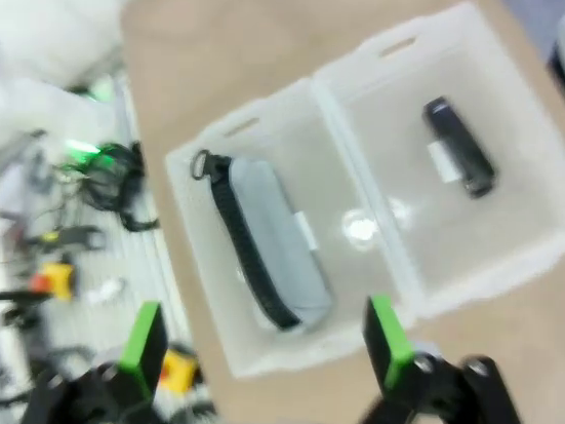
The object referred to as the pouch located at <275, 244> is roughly 21.5cm long.
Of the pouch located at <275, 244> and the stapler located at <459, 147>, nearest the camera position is the stapler.
